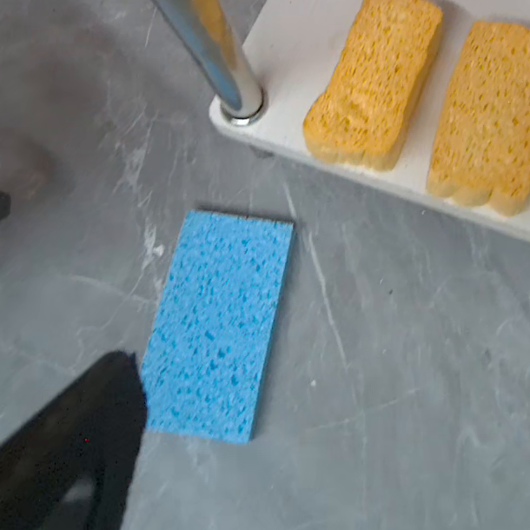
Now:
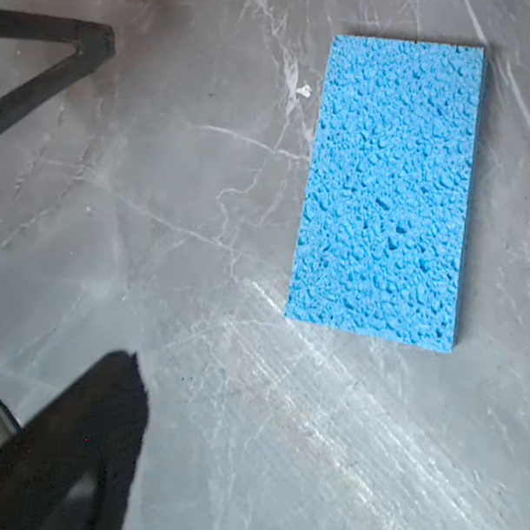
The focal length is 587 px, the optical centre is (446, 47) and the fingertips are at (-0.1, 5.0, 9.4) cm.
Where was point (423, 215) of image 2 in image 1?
[238, 342]
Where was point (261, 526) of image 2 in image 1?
out of view
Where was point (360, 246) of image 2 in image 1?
[189, 367]
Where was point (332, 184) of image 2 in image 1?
[173, 321]
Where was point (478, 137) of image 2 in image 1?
[283, 286]
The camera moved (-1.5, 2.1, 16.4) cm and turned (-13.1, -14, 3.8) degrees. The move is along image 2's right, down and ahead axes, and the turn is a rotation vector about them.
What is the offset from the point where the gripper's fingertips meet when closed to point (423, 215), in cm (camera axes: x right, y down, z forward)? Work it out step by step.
Match in image 1: (238, 342)
Lens distortion: small, but non-square pixels can throw off triangulation
Depth by eye ≈ 25.1 cm
Right of the camera ≈ -1.0 cm
Down from the camera ≈ 6.7 cm
Offset = (right, down, depth) - fingertips = (-1.0, 6.7, 25.1) - (-0.1, 5.0, 9.4) = (-0.9, 1.7, 15.7) cm
Would closing now pinch that exact spot? no
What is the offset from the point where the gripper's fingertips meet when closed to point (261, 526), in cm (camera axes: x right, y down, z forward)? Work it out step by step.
Match in image 1: out of view, so can't triangulate
Depth by eye ≈ 24.4 cm
Right of the camera ≈ -7.7 cm
Down from the camera ≈ 18.7 cm
Offset = (right, down, depth) - fingertips = (-7.7, 18.7, 24.4) - (-0.1, 5.0, 9.4) = (-7.6, 13.7, 15.0) cm
Would closing now pinch that exact spot? no
